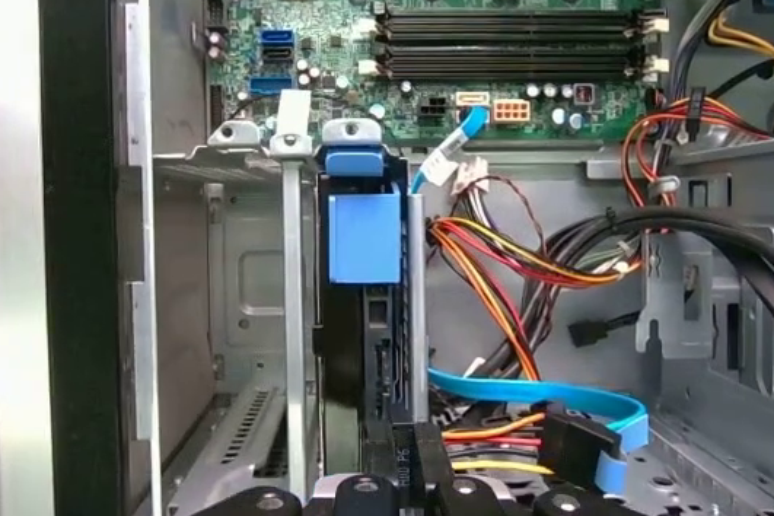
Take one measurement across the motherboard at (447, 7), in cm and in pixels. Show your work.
True size ≈ 24.3 cm
Edges: (207, 7), (658, 7)
Size in pixels = 658 - 207 = 451 px
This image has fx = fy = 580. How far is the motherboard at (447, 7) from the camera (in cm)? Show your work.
Distance from the camera = focal length · true size / size in pixels = 580 · 24.3 / 451 = 31.3 cm
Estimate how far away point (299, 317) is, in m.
0.174
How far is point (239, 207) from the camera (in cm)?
32.6
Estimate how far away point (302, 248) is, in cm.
17.6
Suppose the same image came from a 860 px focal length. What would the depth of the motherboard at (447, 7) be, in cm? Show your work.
Distance from the camera = focal length · true size / size in pixels = 860 · 24.3 / 451 = 46.3 cm
